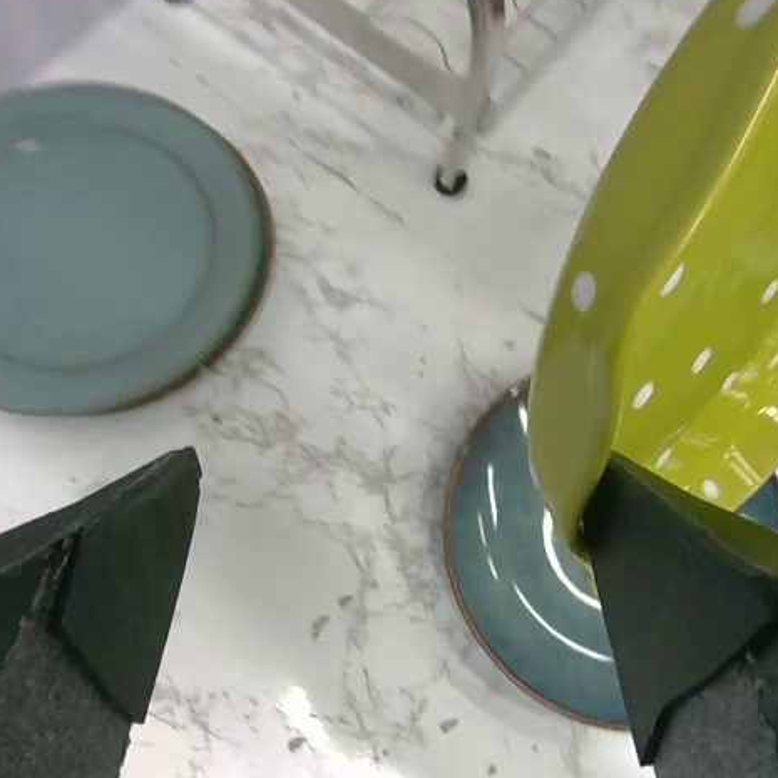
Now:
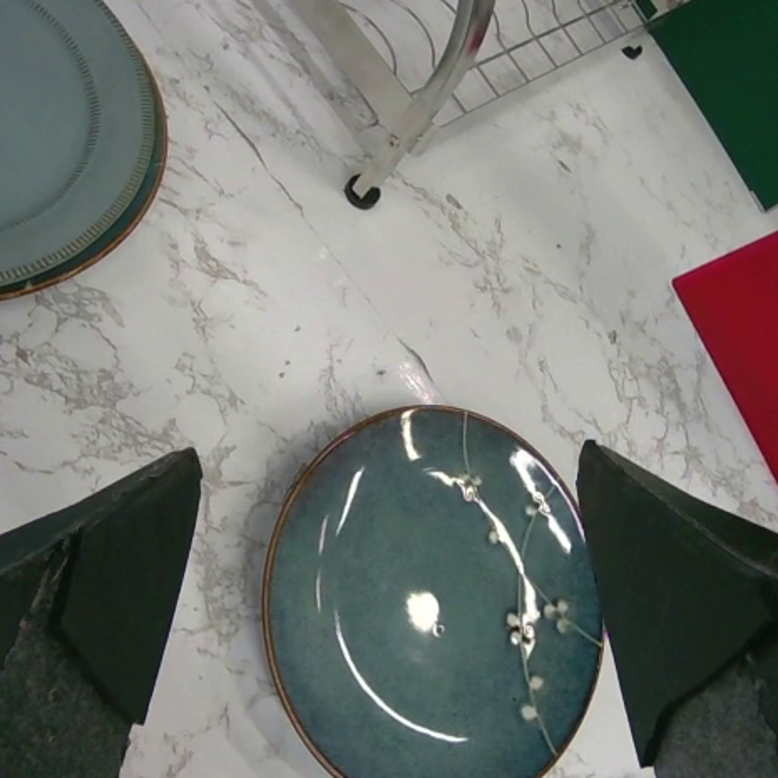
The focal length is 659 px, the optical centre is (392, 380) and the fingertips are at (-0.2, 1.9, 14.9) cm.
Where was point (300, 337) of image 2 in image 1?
[428, 334]
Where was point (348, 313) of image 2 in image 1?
[466, 298]
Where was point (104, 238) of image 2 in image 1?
[245, 309]
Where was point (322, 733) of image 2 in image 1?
[527, 672]
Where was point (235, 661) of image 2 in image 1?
[442, 623]
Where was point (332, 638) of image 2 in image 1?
[514, 596]
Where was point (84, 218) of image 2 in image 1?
[226, 299]
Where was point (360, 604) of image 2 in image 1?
[538, 556]
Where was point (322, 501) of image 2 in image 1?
[480, 476]
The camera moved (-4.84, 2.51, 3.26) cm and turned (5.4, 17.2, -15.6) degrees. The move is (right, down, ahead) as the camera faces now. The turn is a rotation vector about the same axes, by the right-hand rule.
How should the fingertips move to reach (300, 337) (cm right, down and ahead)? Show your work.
In image 1: (428, 334)
Lens distortion: small
With the camera's turn undone = (428, 334) rotated by (-5.4, -17.2, 15.6) degrees = (232, 380)
Disparity in x = 232 - 300 = -68 px
Pixels from centre = 232 - 392 = -160 px
Depth = (focal length · move right - pixels from centre · move ahead) / disparity = (659 · (-4.84) - (-160) · 3.26) / (-68) = (-3189.56 - (-521.6)) / (-68) = -2667.96 / (-68) = 39.2 cm
Right of the camera = (x - centre x) · depth / focal length = (300 - 392) · 39.2 / 659 = -5.5 cm
Down from the camera = (y - centre y) · depth / focal length = (337 - 380) · 39.2 / 659 = -2.6 cm
Offset = (right, down, depth) - fingertips = (-5.5, -2.6, 39.2) - (-0.2, 1.9, 14.9) = (-5.3, -4.5, 24.3) cm
Between the fingers? no
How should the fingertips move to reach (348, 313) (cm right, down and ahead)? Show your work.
In image 1: (466, 298)
Lens distortion: small
With the camera's turn undone = (466, 298) rotated by (-5.4, -17.2, 15.6) degrees = (280, 356)
Disparity in x = 280 - 348 = -68 px
Pixels from centre = 280 - 392 = -112 px
Depth = (focal length · move right - pixels from centre · move ahead) / disparity = (659 · (-4.84) - (-112) · 3.26) / (-68) = (-3189.56 - (-365.12)) / (-68) = -2824.44 / (-68) = 41.5 cm
Right of the camera = (x - centre x) · depth / focal length = (348 - 392) · 41.5 / 659 = -2.8 cm
Down from the camera = (y - centre y) · depth / focal length = (313 - 380) · 41.5 / 659 = -4.2 cm
Offset = (right, down, depth) - fingertips = (-2.8, -4.2, 41.5) - (-0.2, 1.9, 14.9) = (-2.6, -6.1, 26.6) cm
Between the fingers? no
